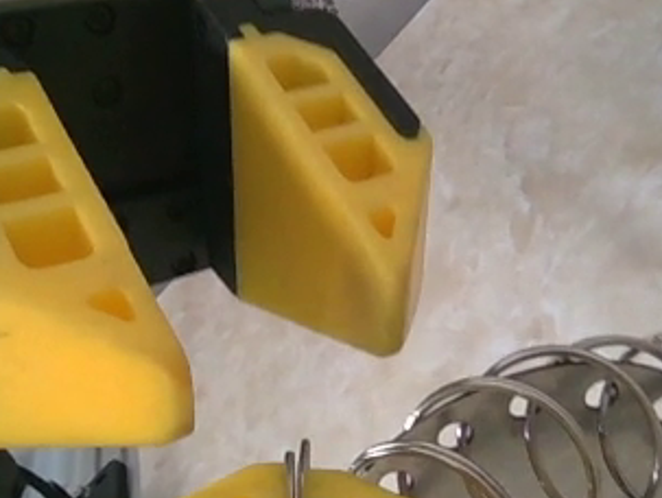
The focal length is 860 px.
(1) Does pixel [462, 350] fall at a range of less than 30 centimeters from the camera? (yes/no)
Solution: no
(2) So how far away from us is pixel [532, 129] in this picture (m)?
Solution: Close to 0.470 meters.
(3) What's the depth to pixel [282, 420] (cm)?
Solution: Close to 48.3 centimeters.
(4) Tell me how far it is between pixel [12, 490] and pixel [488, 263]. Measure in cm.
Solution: I get 28.8 centimeters.
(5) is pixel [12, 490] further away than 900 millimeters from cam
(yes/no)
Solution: no
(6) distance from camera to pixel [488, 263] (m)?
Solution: Around 0.430 meters.
